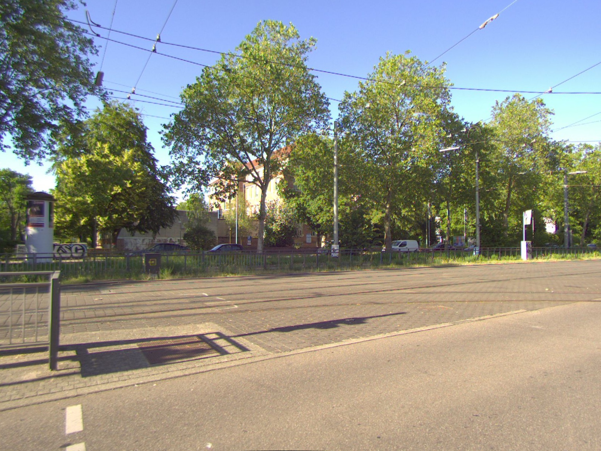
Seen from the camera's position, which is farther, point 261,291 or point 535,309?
point 261,291

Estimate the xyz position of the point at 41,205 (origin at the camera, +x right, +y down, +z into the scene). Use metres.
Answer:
(-14.80, -1.11, 20.56)

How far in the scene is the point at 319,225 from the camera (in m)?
58.7

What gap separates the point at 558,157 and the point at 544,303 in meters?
42.9

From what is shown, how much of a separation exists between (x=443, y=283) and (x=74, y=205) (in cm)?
3276

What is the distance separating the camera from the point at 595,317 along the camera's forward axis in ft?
22.6

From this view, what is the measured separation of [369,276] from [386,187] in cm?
2396

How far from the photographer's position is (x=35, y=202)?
20.5 metres

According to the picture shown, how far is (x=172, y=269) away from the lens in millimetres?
14097

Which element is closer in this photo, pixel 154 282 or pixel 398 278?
pixel 154 282

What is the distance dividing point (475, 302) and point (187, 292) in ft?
22.0

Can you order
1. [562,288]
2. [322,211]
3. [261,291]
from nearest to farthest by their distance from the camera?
[261,291] → [562,288] → [322,211]

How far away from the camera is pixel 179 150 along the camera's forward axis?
27507 millimetres

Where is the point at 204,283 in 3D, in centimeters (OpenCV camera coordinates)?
(-291, 169, 1108)

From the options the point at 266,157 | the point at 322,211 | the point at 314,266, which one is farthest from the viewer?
the point at 322,211

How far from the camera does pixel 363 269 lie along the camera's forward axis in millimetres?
16068

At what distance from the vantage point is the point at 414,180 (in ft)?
118

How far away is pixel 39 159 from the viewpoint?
72.3 feet

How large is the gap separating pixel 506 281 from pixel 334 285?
571 cm

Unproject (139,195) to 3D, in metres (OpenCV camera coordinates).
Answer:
(-17.11, -3.07, 38.48)

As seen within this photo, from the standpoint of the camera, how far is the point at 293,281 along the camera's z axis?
1137cm

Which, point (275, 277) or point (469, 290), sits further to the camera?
point (275, 277)

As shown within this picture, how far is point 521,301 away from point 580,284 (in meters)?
4.75
